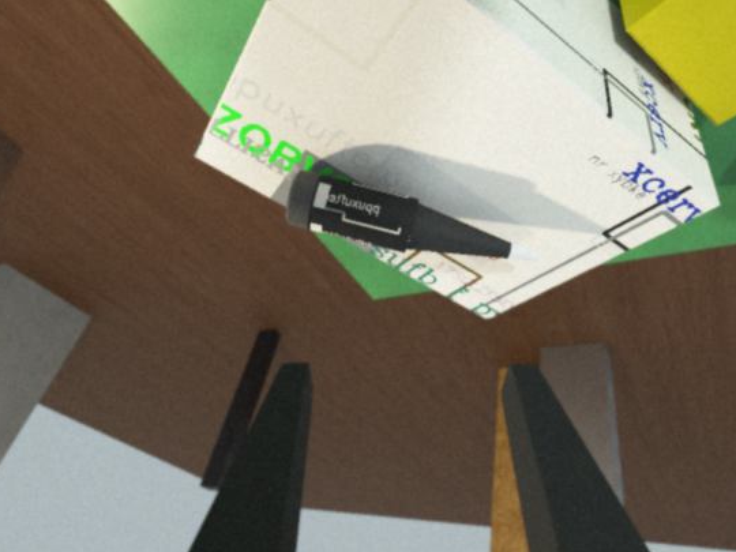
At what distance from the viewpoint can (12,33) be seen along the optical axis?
1184 mm

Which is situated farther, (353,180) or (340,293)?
(340,293)

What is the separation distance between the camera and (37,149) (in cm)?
151.0

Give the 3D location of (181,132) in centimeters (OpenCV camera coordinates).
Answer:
(-49.3, -38.0, 133.2)

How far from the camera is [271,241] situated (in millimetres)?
1647

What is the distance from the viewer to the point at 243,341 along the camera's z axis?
91.21 inches

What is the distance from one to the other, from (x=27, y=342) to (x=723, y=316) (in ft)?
8.594

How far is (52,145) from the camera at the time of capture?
148.1cm

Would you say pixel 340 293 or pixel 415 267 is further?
pixel 340 293

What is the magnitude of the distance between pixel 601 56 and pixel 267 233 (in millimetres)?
1522

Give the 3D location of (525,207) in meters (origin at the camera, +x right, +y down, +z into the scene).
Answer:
(0.052, -0.022, 0.163)

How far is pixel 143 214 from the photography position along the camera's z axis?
1671 millimetres

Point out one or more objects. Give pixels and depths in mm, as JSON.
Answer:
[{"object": "box", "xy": [464, 104], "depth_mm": 137}, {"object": "marker", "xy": [387, 220], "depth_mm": 158}, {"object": "block", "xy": [723, 17], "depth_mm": 143}]

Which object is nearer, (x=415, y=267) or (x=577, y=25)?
(x=577, y=25)

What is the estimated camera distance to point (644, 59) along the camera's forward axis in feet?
0.553

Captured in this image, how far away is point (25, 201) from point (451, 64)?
203.0 cm

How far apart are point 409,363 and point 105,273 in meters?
1.301

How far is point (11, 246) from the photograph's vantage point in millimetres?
2032
